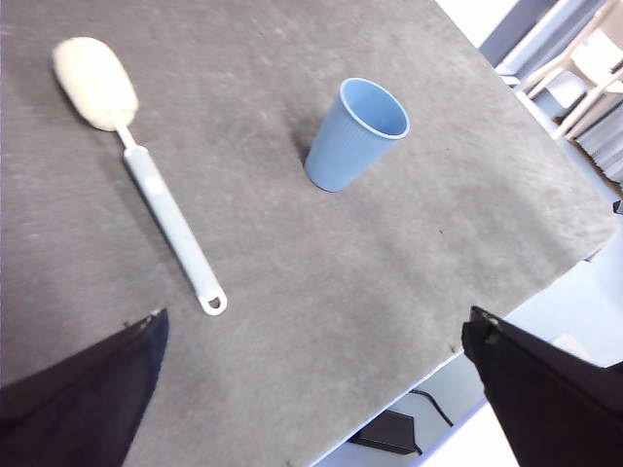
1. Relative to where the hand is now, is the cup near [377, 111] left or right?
right
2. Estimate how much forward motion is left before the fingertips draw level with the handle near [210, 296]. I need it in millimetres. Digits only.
199
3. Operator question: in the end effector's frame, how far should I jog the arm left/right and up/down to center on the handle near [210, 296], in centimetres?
left 8.6, down 9.9
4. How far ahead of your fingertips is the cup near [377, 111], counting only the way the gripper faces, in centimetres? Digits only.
39.5
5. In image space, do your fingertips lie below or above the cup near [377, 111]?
below
